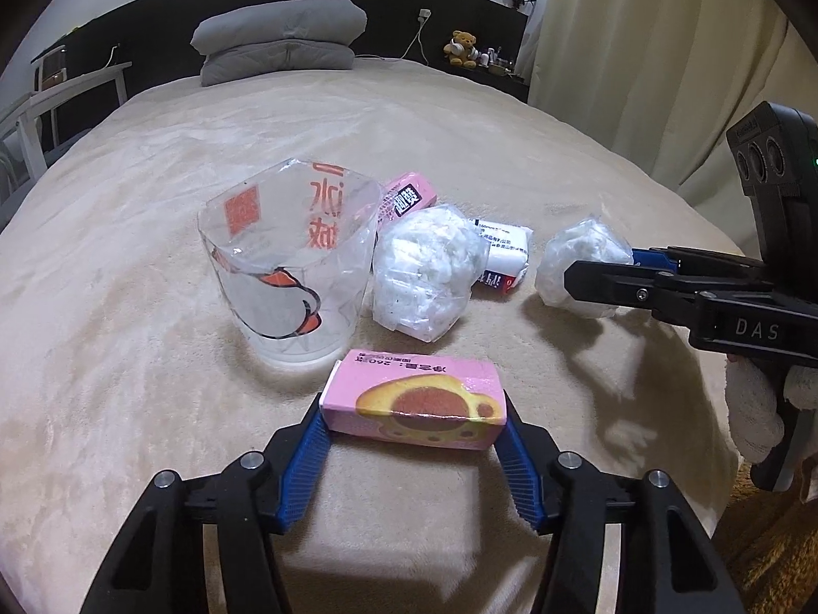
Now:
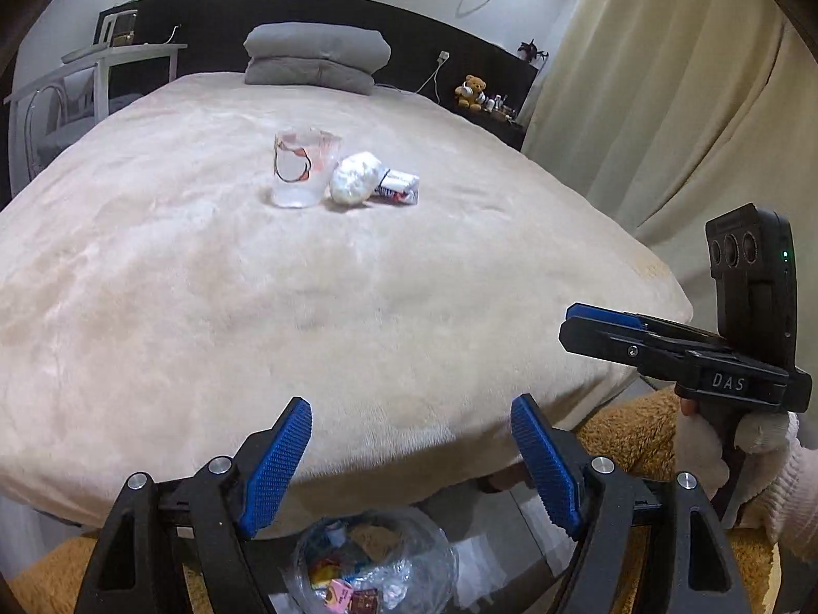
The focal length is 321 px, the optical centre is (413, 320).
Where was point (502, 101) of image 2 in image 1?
[496, 54]
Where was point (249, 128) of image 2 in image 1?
[195, 155]
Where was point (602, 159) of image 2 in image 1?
[622, 107]
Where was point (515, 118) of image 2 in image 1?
[513, 70]
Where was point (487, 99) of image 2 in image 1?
[480, 54]
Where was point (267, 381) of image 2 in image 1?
out of view
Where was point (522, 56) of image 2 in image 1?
[508, 4]
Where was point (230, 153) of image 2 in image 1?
[159, 226]
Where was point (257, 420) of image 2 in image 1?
out of view
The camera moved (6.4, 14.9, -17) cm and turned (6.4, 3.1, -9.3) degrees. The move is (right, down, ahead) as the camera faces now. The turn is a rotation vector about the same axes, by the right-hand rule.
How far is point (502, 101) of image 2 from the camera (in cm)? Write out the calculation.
In image 1: (496, 54)
Lens distortion: too large to triangulate
Depth by eye: about 185.9 cm
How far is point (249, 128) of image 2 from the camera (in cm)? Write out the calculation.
In image 1: (195, 155)
Lens distortion: too large to triangulate
Depth by eye: about 44.0 cm
